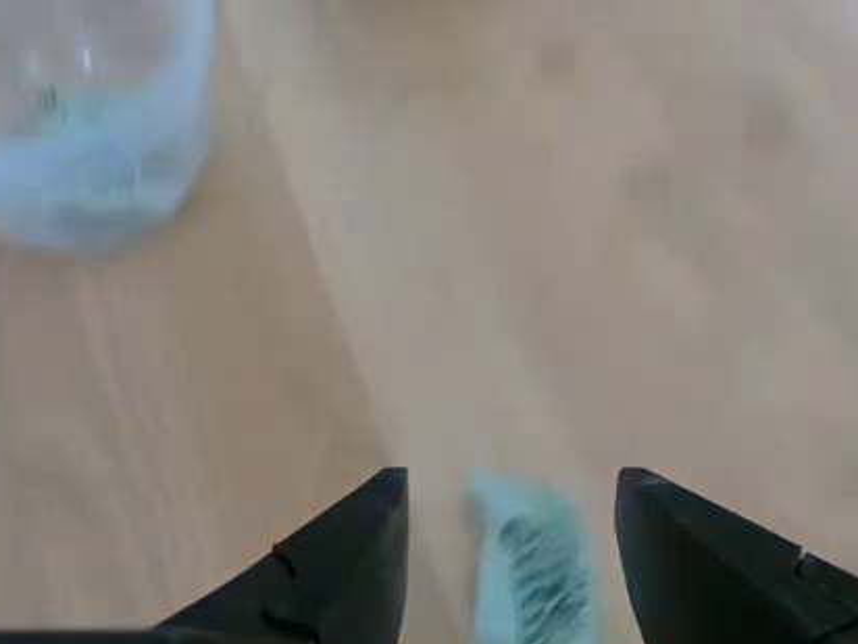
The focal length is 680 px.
fingertips → the green-white packet at x=530, y=595 = 6.4 cm
